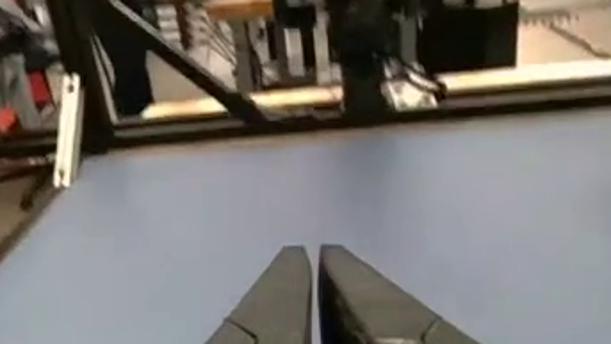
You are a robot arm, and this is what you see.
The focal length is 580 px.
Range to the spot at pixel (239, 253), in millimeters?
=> 498 millimeters.
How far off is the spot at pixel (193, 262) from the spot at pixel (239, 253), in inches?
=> 1.6 inches.
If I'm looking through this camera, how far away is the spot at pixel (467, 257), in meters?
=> 0.461 meters.
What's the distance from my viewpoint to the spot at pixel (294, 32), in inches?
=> 22.3 inches.
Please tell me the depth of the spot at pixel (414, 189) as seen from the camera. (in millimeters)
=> 573 millimeters.
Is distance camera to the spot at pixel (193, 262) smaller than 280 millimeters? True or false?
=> False.
